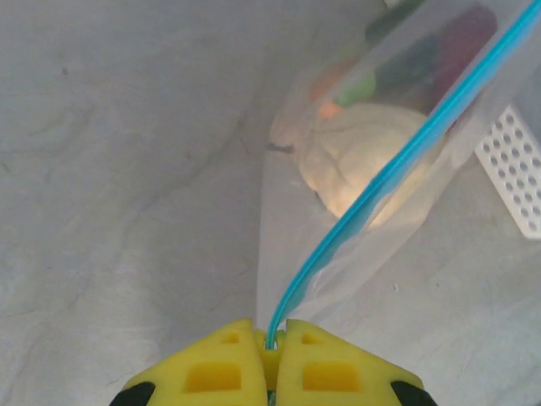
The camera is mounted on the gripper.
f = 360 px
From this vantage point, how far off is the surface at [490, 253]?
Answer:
36.3 cm
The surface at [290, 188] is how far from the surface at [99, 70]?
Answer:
23.3 cm
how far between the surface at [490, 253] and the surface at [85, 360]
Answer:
41.1 cm
